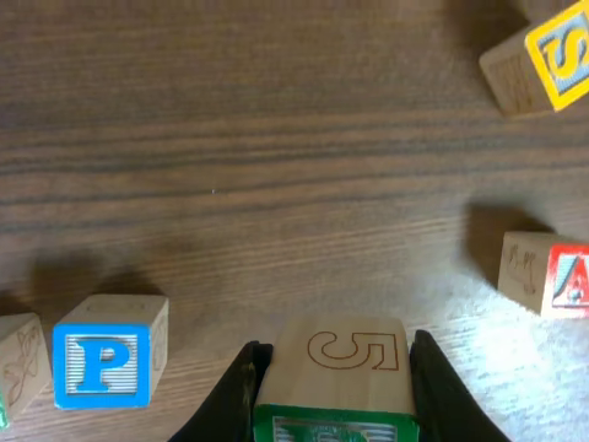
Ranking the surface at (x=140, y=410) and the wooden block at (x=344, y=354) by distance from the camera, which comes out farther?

The surface at (x=140, y=410)

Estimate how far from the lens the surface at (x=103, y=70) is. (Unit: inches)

Around 6in

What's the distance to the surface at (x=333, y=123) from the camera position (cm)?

Around 16cm

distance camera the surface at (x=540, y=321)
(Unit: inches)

Around 7in

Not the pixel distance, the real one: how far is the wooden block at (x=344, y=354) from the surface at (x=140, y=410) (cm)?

Around 13cm

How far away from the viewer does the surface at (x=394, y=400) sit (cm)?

Around 7cm

